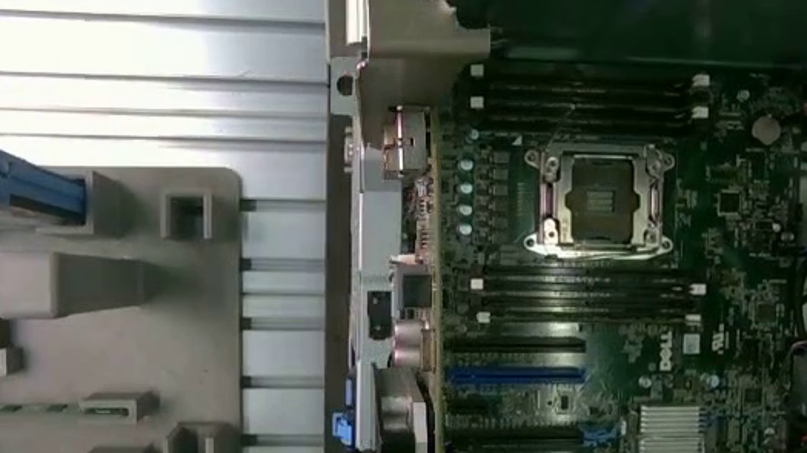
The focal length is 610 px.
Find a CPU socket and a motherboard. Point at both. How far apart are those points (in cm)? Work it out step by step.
CPU socket: pixel (600, 188), depth ~ 39.9 cm
Motherboard: pixel (614, 214), depth ~ 40.0 cm
Gap across the image ~ 2.0 cm
Depth gap = 40.0 - 39.9 = 0.1 cm
Distance = sqrt(gap across the image**2 + depth gap**2) = sqrt(2.0**2 + 0.1**2) = 2.0 cm
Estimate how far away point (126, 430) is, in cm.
40.1
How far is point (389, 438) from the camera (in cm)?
13.5
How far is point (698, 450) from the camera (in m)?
0.409
